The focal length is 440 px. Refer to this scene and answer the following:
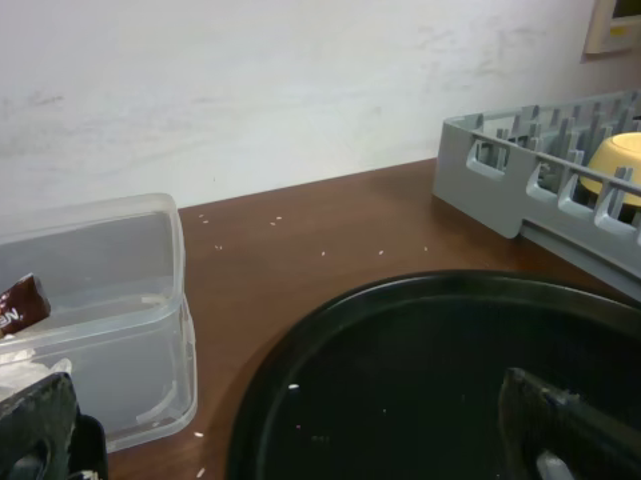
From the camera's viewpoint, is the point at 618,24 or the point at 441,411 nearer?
the point at 441,411

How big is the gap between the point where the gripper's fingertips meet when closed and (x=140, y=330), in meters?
0.17

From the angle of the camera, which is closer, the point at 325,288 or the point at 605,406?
the point at 605,406

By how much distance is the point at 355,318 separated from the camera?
0.38 metres

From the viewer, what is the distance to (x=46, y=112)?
493 mm

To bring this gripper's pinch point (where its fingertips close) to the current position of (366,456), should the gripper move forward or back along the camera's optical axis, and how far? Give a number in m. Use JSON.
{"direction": "forward", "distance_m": 0.177}

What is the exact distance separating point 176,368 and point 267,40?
45.6 cm

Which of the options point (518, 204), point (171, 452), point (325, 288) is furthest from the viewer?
point (518, 204)

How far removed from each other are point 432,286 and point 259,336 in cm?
16.4

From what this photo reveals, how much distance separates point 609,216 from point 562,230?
0.04 m

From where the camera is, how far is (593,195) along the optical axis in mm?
445

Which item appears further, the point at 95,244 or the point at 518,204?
the point at 518,204

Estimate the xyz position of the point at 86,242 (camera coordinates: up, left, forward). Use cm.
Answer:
(-0.2, 21.3, 37.9)

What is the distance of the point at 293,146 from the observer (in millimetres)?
646

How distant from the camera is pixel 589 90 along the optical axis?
0.85m

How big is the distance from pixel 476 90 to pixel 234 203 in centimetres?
45.0

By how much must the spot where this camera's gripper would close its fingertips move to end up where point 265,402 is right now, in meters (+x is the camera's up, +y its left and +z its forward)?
(-0.078, 0.031, 0.201)

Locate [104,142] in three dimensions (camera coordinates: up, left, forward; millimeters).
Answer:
(125, 275, 534)

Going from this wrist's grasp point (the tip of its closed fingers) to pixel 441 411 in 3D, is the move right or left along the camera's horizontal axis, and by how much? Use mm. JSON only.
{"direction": "right", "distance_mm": 90}

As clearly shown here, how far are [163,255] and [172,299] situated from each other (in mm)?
173

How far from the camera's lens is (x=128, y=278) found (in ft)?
1.35

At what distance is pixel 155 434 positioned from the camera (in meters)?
0.28

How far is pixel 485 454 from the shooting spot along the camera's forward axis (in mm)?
273

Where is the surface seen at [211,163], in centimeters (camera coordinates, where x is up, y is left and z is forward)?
(10.9, 15.5, 60.6)

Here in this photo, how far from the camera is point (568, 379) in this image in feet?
1.06

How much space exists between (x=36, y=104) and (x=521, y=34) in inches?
28.74

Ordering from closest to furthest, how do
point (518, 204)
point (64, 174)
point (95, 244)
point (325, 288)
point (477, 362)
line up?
point (477, 362)
point (95, 244)
point (325, 288)
point (518, 204)
point (64, 174)
